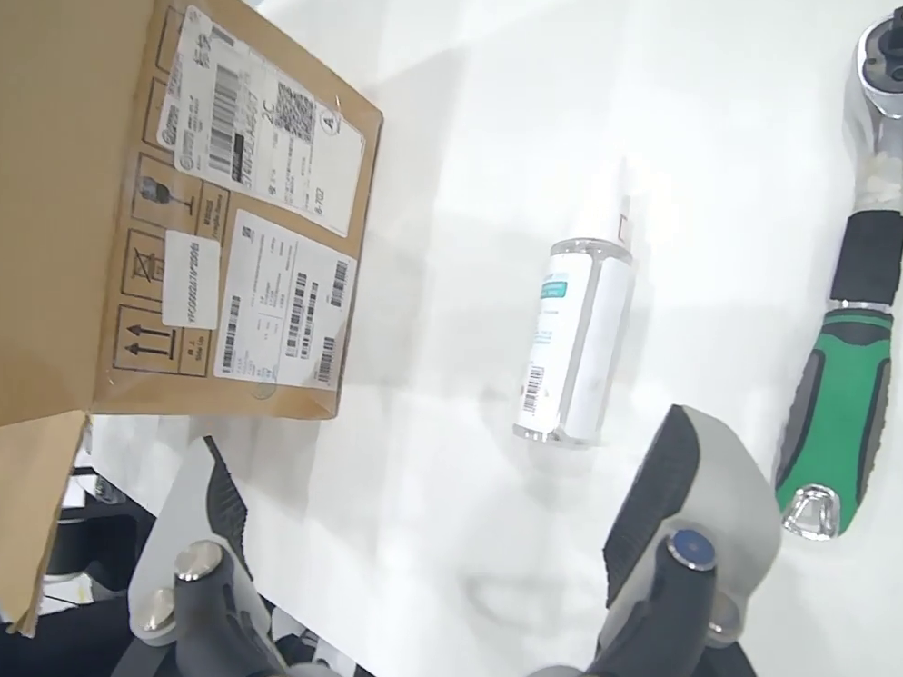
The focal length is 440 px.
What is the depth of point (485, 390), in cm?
27.1
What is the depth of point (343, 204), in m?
0.317
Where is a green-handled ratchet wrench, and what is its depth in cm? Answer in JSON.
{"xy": [901, 57], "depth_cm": 14.3}
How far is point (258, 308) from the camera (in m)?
0.281
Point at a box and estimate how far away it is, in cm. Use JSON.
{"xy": [171, 313], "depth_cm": 24.2}
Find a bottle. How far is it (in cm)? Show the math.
Location: (587, 283)
Endpoints: (552, 441), (609, 183)
Size in the image = √((609 - 552)² + (441 - 183)²) = 264 px
Real size ≈ 13.1 cm
Depth = focal length · real size / size in the image = 440 · 13.1 / 264 = 21.8 cm
